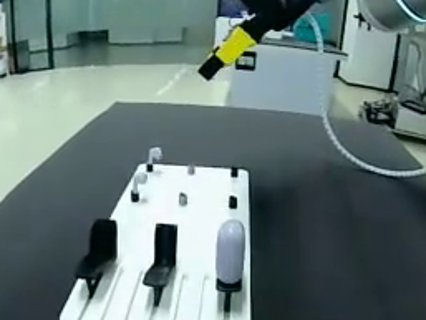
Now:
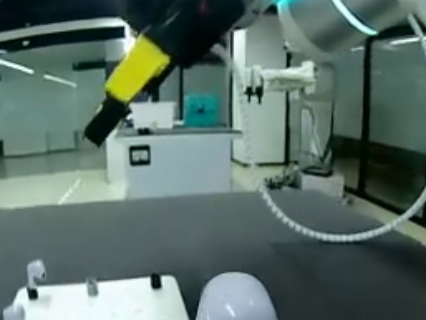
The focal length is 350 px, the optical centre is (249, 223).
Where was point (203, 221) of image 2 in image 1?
[281, 135]
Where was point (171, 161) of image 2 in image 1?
[274, 71]
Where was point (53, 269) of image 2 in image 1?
[166, 153]
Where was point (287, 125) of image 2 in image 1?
[396, 54]
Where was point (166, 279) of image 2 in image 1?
[241, 172]
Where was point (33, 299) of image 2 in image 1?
[150, 171]
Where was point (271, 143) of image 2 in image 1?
[376, 68]
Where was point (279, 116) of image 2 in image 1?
[388, 45]
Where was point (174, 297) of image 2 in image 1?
[244, 183]
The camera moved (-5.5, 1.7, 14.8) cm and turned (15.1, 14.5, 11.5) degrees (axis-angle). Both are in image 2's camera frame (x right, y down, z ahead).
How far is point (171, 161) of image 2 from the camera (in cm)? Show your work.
Match in image 1: (274, 71)
Lens distortion: too large to triangulate
Depth by eye ≈ 234.9 cm
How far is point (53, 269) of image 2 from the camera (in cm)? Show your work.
Match in image 1: (166, 153)
Lens distortion: too large to triangulate
Depth by eye ≈ 34.2 cm
